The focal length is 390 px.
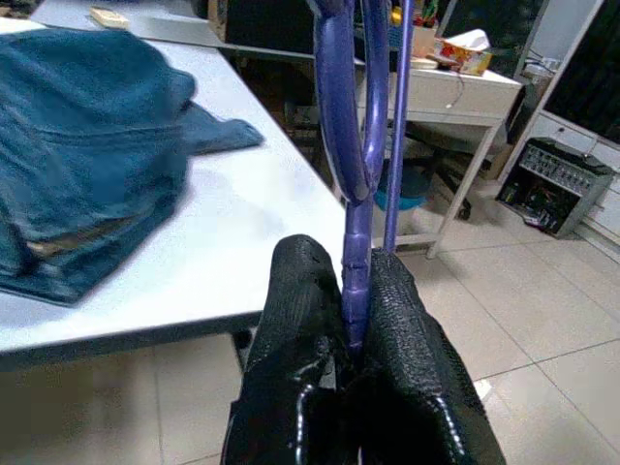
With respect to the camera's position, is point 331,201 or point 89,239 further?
point 331,201

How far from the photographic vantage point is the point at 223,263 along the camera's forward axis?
28.1cm

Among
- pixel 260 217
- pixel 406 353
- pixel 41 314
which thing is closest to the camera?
pixel 406 353

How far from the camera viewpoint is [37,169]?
0.224 m

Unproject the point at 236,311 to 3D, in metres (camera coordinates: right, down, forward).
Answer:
(-0.044, 0.051, 0.247)

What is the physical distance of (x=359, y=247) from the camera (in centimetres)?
7.2

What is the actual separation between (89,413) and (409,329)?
1033 mm

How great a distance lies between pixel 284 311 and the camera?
0.218 feet

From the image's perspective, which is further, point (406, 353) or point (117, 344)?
point (117, 344)

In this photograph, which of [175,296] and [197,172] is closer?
[175,296]

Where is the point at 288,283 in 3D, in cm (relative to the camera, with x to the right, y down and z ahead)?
(-0.4, 1.0, 7.2)

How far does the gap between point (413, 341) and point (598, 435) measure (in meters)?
1.382

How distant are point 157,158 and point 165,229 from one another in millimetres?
54

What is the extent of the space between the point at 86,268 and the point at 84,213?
33mm

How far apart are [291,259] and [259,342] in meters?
0.020

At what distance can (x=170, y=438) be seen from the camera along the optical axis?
2.861ft

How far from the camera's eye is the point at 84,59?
26.0cm

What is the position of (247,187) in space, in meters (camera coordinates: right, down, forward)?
(-0.057, -0.040, 0.374)

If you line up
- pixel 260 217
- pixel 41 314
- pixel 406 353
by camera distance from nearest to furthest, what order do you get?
pixel 406 353
pixel 41 314
pixel 260 217

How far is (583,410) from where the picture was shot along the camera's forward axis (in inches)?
44.55

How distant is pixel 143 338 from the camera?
0.230 metres

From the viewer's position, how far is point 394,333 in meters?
0.064

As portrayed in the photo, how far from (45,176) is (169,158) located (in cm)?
8.6
